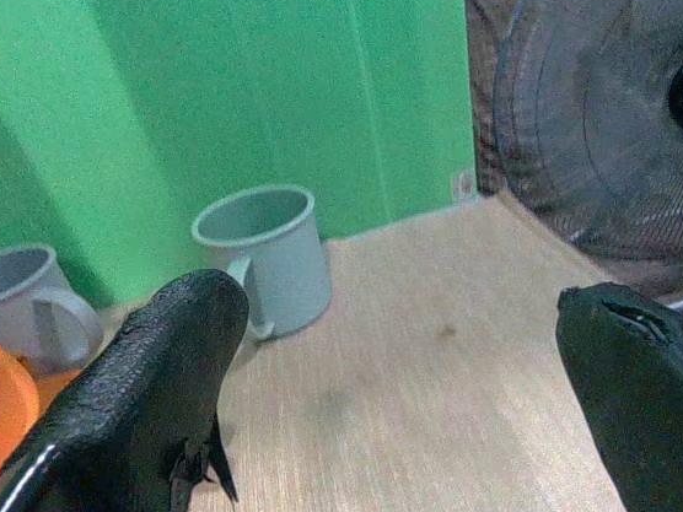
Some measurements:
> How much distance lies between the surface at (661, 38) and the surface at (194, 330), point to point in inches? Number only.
24.3
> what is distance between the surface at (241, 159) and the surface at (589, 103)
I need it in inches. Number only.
15.5
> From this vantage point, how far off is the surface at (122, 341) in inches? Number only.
2.8
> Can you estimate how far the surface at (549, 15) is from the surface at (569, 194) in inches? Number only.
8.1
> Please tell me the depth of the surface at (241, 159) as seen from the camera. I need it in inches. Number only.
15.1
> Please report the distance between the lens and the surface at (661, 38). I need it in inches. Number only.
20.2
